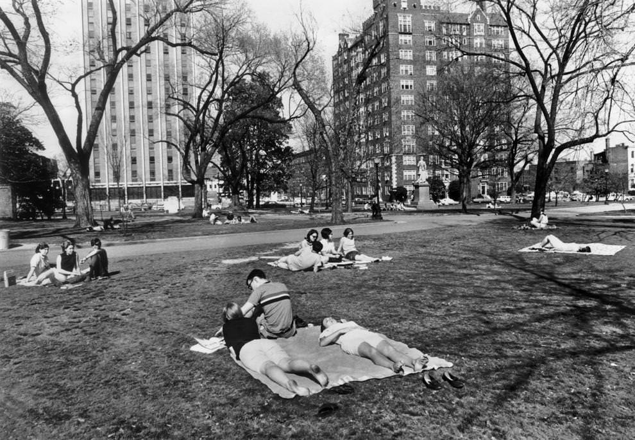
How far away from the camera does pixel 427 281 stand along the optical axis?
31.9ft

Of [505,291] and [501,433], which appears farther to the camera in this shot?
[505,291]

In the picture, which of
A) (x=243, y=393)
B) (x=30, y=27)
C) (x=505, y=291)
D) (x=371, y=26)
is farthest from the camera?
(x=371, y=26)

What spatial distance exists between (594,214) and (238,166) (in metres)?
37.8

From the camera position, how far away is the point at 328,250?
39.6 feet

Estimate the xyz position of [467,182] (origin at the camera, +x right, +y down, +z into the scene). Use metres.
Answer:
(13.56, -3.37, 41.50)

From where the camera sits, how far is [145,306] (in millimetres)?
7953

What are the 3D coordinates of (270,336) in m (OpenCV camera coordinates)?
(-0.59, 1.44, 5.69)

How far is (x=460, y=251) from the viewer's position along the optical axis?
14.4 meters

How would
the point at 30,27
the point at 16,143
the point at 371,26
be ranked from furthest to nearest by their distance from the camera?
1. the point at 16,143
2. the point at 371,26
3. the point at 30,27

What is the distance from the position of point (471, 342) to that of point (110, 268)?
397 inches

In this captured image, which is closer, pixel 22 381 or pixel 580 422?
pixel 580 422

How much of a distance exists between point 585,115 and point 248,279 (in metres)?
18.7

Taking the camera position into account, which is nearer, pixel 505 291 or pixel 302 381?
pixel 302 381

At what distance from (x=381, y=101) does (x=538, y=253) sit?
227ft

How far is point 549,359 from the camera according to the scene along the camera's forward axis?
16.6 ft

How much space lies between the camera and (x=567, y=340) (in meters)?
5.73

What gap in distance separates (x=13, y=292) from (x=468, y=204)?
183 feet

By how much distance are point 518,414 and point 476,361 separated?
1.22 m

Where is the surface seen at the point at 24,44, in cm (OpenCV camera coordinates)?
(-1287, -772, 2014)

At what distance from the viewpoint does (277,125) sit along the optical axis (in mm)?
53469

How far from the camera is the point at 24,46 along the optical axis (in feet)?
66.1

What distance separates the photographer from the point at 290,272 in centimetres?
1115
